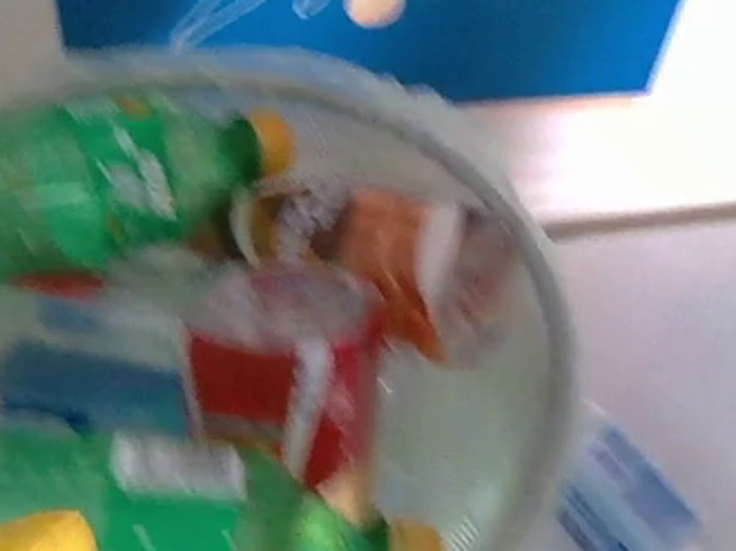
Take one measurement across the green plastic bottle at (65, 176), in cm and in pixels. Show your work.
Actual size ~ 5.7 cm
Opposite edges: (55, 105), (78, 269)
Size in pixels = sqrt((78 - 55)**2 + (269 - 105)**2) = 166 px
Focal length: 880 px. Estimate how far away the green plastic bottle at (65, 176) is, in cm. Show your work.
Depth = focal length * actual size / size in pixels = 880 * 5.7 / 166 = 30.2 cm
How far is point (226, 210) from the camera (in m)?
0.35
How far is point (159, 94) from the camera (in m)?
0.36
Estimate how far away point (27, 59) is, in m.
0.51
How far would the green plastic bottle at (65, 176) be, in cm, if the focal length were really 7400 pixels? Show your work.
Depth = focal length * actual size / size in pixels = 7400 * 5.7 / 166 = 254.1 cm
